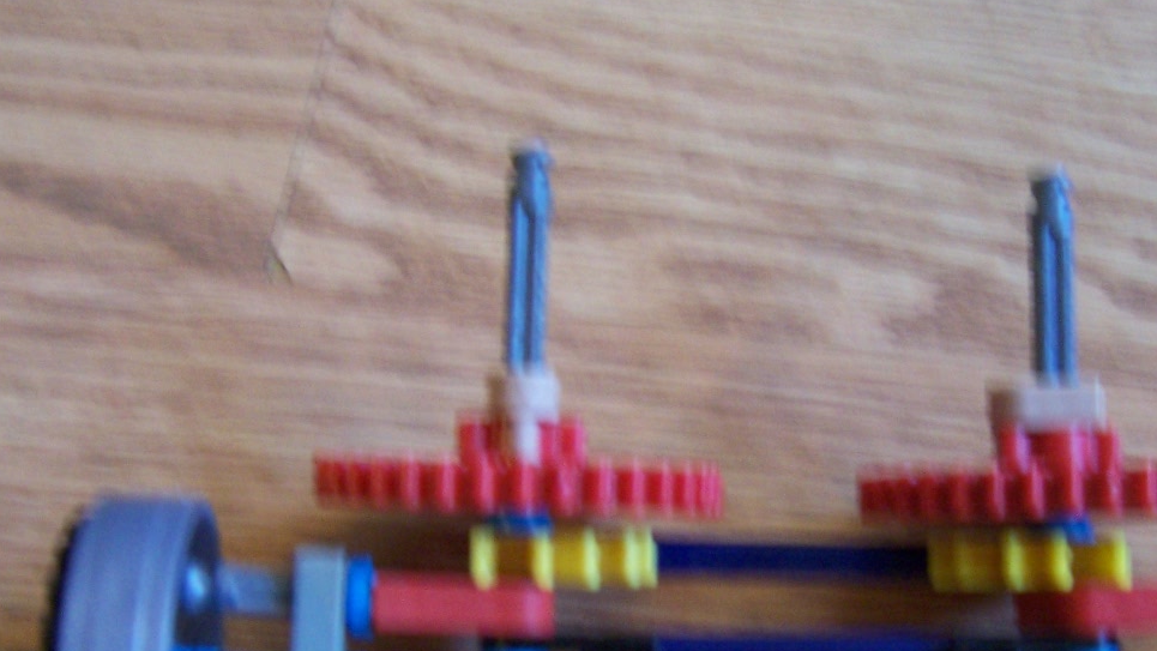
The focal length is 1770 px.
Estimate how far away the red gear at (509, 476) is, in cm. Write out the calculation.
Edges: (314, 465), (715, 468)
Real size ≈ 5.5 cm
Apparent size = √((715 − 314)² + (468 − 465)²) = 401 px
Depth = focal length × real size ÷ apparent size = 1770 × 5.5 ÷ 401 = 24.3 cm
